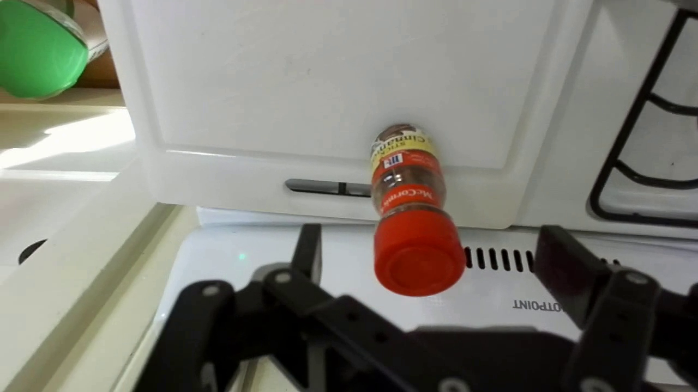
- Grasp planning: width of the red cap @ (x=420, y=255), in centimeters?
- About 4.1 cm.
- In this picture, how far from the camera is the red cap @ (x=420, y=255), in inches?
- I'd estimate 7.0 in.
